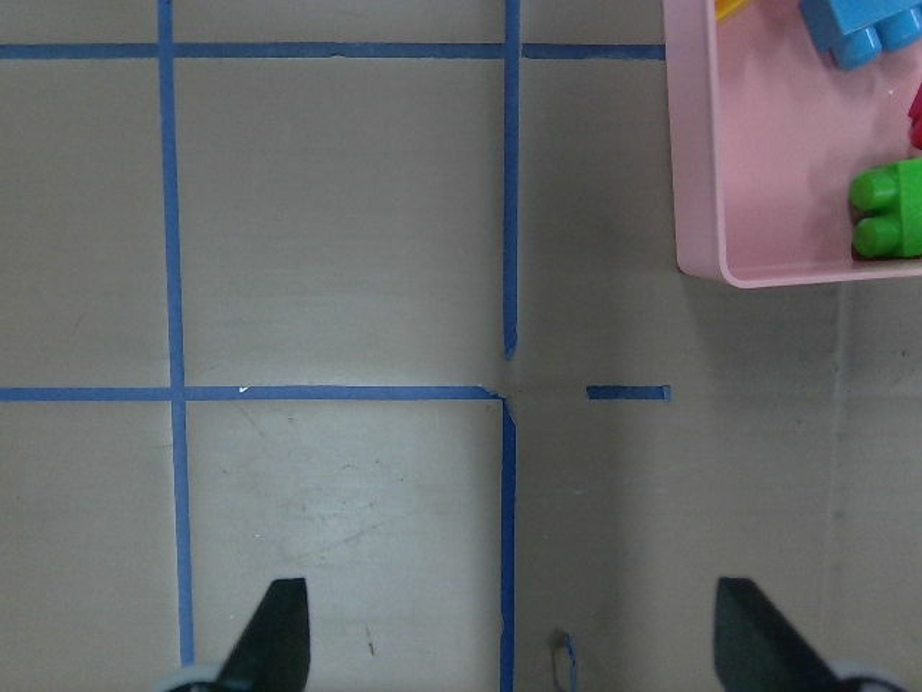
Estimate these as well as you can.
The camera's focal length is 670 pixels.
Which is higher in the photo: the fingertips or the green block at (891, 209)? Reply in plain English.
The green block at (891, 209) is higher in the photo.
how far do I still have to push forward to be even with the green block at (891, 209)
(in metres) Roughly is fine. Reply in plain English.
Looking down the gripper's axis, the fingertips are behind the green block at (891, 209) by 0.30 m.
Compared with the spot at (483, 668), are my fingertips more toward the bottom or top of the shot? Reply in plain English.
The fingertips are nearer the top of the shot than the spot at (483, 668).
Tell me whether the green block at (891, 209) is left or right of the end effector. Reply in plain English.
To reach the green block at (891, 209), the hand has to go right.
